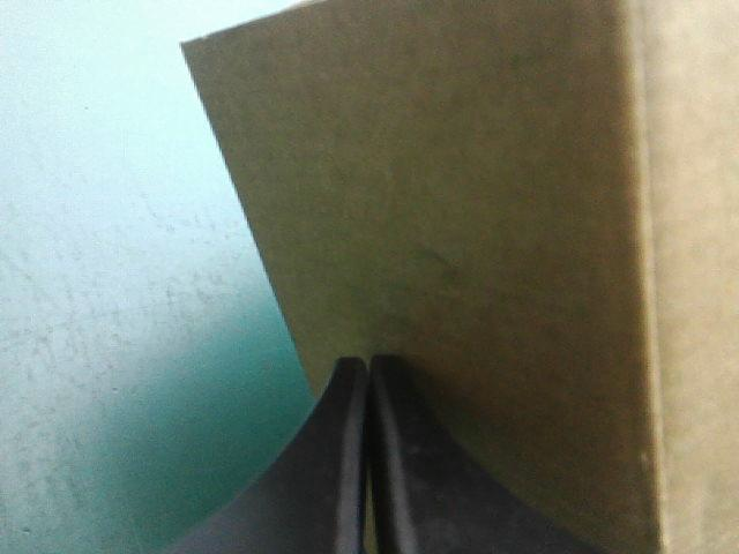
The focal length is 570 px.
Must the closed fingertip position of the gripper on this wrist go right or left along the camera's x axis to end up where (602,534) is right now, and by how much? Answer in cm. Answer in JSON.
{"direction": "right", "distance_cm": 3.6}

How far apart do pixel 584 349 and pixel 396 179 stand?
0.124 feet

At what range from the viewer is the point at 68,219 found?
360 millimetres

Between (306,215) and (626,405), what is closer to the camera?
(626,405)

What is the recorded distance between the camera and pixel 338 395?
0.10 meters

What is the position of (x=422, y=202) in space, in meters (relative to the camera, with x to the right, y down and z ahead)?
(0.009, -0.007, 0.090)

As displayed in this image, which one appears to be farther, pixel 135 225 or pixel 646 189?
pixel 135 225

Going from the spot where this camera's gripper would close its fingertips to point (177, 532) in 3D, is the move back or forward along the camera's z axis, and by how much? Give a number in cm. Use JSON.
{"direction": "forward", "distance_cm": 19.1}

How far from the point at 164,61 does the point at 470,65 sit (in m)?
0.44

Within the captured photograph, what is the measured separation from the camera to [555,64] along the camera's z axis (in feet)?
0.21

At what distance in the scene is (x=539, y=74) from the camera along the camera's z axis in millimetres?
65

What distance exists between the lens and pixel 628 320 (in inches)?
2.76

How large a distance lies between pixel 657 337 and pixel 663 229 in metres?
0.01

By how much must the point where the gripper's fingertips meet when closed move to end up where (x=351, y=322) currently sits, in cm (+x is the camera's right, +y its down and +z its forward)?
(-0.5, -1.5, 0.7)

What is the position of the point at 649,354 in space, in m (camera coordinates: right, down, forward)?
(0.035, 0.013, 0.071)

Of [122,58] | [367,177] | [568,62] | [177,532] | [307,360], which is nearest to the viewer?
[568,62]

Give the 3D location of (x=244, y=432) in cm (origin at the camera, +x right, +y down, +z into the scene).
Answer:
(-7.4, 11.3, 35.2)

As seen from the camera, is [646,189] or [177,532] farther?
[177,532]

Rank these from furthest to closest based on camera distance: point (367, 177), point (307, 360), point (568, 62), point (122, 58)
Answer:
point (122, 58) > point (307, 360) > point (367, 177) > point (568, 62)

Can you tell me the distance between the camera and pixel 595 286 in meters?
0.07

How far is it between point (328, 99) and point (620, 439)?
2.71 inches

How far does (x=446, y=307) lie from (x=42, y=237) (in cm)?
32.6

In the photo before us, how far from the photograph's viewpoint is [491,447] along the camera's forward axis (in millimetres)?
104

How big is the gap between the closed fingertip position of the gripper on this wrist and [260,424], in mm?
261

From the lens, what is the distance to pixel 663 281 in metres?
0.07

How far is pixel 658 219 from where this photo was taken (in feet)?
0.21

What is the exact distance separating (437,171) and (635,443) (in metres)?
0.05
